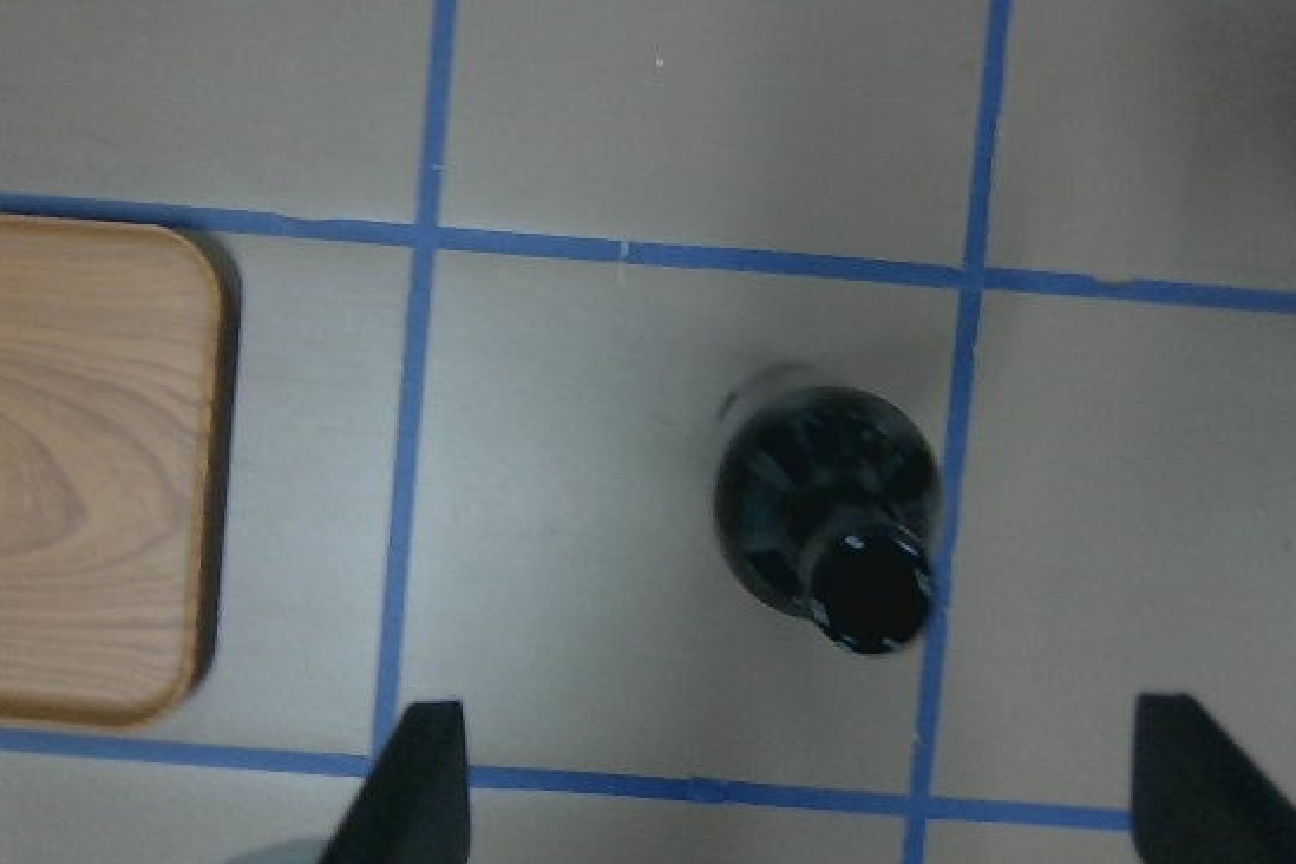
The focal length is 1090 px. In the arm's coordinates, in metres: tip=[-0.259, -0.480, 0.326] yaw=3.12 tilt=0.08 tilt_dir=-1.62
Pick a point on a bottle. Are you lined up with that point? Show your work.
Bottle: at (829, 492)
Going straight down, the gripper lands at: (749, 515)
Offset right in the image: about 0.022 m
Offset up in the image: about 0.009 m
Image right, in the arm's axes = (cos(yaw), sin(yaw)) = (cos(3.12), sin(3.12)) = (-1.000, 0.022)
Image up, in the arm's axes = (-sin(yaw), cos(yaw)) = (-0.022, -1.000)
Move = offset right * image right + offset up * image up = 0.022 * (-1.000, 0.022) + 0.009 * (-0.022, -1.000) = (-0.022, -0.009) m
Target = tip + move = (-0.259, -0.480) + (-0.022, -0.009) = (-0.281, -0.489) m
Distance to move = sqrt((-0.022)^2 + (-0.009)^2) = 0.024 m
Lined up (within 0.02 m)? 0.024 >= 0.02, so no
